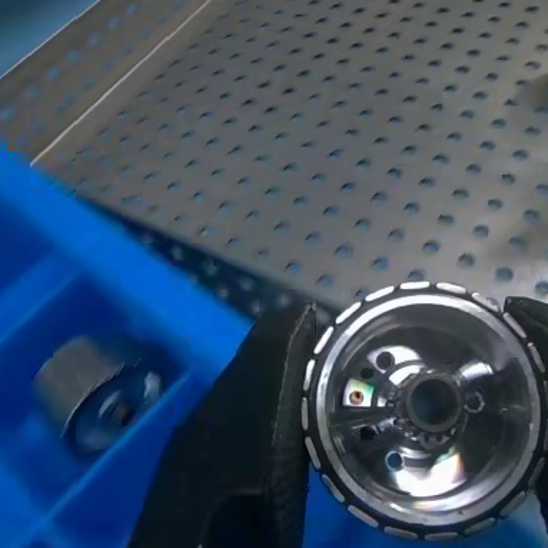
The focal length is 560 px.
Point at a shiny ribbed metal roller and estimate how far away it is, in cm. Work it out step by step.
Pixel: (425, 412)
Edge pixels: (408, 283), (439, 539)
Size in the image = √((439 - 408)² + (539 - 283)²) = 258 px
Physical size ≈ 3.9 cm
Depth = focal length × physical size / size in the image = 560 × 3.9 / 258 = 8.5 cm
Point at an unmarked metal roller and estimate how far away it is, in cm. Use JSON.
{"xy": [100, 381], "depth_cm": 16.5}
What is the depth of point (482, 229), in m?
0.229
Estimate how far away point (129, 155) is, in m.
0.284
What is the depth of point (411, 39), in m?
0.302
